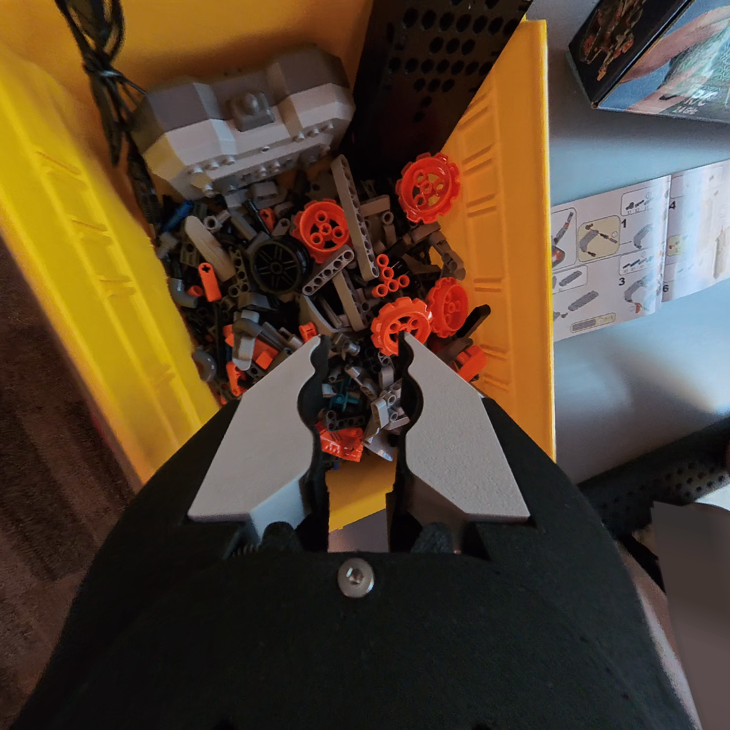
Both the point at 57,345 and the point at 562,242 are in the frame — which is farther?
the point at 57,345

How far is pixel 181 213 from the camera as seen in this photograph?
0.580ft

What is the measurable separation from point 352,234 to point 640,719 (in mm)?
192

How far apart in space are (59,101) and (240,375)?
0.148 m

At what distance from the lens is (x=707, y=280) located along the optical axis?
0.341m

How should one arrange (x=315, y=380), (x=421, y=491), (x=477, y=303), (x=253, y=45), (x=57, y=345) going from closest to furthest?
(x=421, y=491), (x=315, y=380), (x=253, y=45), (x=477, y=303), (x=57, y=345)

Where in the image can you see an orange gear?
[401, 326]

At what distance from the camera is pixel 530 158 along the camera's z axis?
0.148 meters

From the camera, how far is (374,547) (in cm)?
31.0

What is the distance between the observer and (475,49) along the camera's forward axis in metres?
0.134

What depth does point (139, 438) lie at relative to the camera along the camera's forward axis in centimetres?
12.6

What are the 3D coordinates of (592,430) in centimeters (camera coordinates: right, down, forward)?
(26.7, 7.7, 35.9)

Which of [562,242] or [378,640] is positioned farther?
[562,242]

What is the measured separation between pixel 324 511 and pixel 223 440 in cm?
16.5

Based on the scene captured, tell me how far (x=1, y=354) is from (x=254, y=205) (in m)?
0.987

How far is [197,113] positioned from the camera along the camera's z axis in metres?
0.130

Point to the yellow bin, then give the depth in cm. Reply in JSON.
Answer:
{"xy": [509, 197], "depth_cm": 16.5}

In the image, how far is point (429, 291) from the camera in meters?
0.199

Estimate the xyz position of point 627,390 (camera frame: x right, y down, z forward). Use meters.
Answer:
(0.306, 0.030, 0.358)
